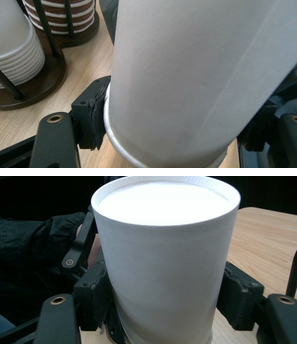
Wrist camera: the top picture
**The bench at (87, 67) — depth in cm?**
about 21.1 cm

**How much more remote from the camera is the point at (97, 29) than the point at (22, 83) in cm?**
about 7.8 cm

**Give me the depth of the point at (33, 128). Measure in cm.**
about 15.7 cm

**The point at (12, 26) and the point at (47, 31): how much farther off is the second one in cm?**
about 3.4 cm

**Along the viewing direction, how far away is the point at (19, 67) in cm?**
about 14.7 cm

